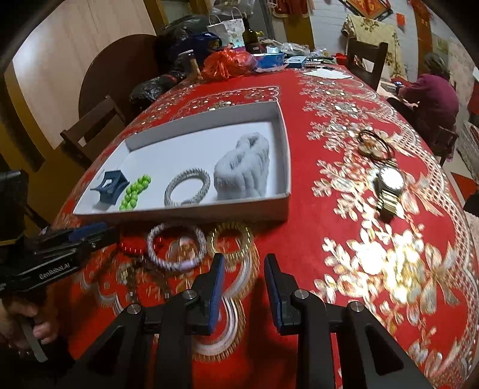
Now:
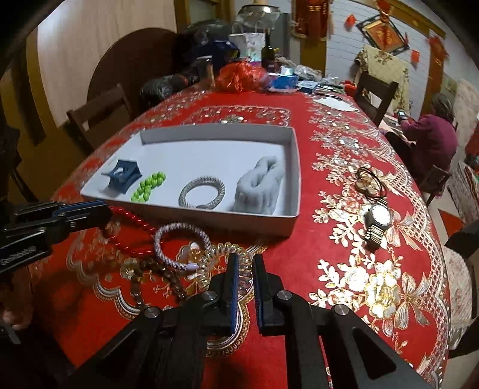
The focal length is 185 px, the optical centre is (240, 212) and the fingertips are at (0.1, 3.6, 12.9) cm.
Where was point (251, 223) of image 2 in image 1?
[239, 210]
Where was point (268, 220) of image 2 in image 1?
[258, 203]
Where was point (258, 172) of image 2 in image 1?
[238, 152]
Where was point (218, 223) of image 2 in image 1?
[206, 215]
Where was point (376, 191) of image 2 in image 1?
[382, 154]
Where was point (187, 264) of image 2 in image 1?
[175, 262]
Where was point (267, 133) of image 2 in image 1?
[253, 112]
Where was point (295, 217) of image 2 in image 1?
[287, 196]
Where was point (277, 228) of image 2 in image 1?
[269, 211]
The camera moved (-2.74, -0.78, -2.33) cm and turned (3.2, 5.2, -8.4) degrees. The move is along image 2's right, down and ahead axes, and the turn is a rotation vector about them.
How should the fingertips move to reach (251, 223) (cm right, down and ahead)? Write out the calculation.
In image 1: (239, 210)
Lens distortion: small
Corrected for the turn = (239, 210) rotated by (-3.2, -5.2, 8.4) degrees = (222, 219)
Parallax in x = 222 − 251 = -29 px
Pixels from centre = 222 − 240 = -18 px
Depth = (focal length × move right − pixels from centre × move ahead) ÷ parallax = (185 × (-2.74) − (-18) × (-2.33)) ÷ (-29) = (-506.9 − 41.94) ÷ (-29) = -548.84 ÷ (-29) = 18.9 cm
Right of the camera = (x − centre x) × depth ÷ focal length = (251 − 240) × 18.9 ÷ 185 = 1.1 cm
Down from the camera = (y − centre y) × depth ÷ focal length = (223 − 212) × 18.9 ÷ 185 = 1.1 cm
From the fingertips = (right, down, depth) − fingertips = (1.1, 1.1, 18.9) − (0.1, 3.6, 12.9) = (1.0, -2.5, 6.0) cm
Between the fingers? no
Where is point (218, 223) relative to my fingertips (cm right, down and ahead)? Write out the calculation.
In image 1: (206, 215)
Lens distortion: small
Corrected for the turn = (206, 215) rotated by (-3.2, -5.2, 8.4) degrees = (187, 219)
Parallax in x = 187 − 218 = -31 px
Pixels from centre = 187 − 240 = -53 px
Depth = (focal length × move right − pixels from centre × move ahead) ÷ parallax = (185 × (-2.74) − (-53) × (-2.33)) ÷ (-31) = (-506.9 − 123.49) ÷ (-31) = -630.39 ÷ (-31) = 20.3 cm
Right of the camera = (x − centre x) × depth ÷ focal length = (218 − 240) × 20.3 ÷ 185 = -2.4 cm
Down from the camera = (y − centre y) × depth ÷ focal length = (223 − 212) × 20.3 ÷ 185 = 1.2 cm
From the fingertips = (right, down, depth) − fingertips = (-2.4, 1.2, 20.3) − (0.1, 3.6, 12.9) = (-2.5, -2.4, 7.4) cm
Between the fingers? no
